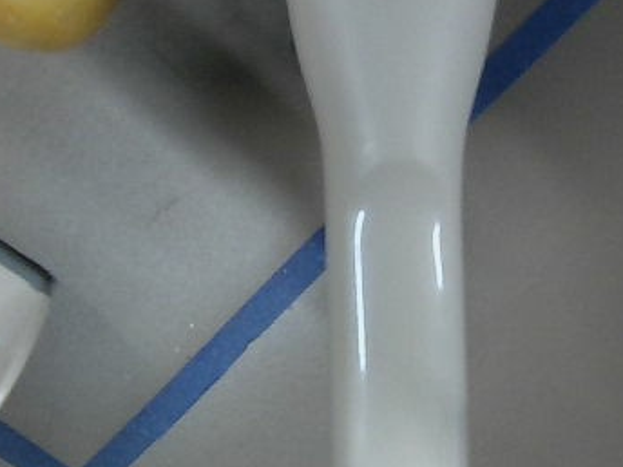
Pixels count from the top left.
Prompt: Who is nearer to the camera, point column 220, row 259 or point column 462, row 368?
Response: point column 462, row 368

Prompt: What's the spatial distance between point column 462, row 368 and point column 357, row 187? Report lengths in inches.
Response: 1.3

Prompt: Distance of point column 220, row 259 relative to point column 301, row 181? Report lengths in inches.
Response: 1.2

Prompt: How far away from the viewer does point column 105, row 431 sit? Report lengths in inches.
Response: 9.4

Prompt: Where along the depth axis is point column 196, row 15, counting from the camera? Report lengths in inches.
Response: 8.0

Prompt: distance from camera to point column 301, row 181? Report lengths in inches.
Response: 8.6

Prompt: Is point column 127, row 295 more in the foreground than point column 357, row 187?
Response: nope

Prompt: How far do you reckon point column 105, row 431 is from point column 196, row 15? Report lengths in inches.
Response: 4.6

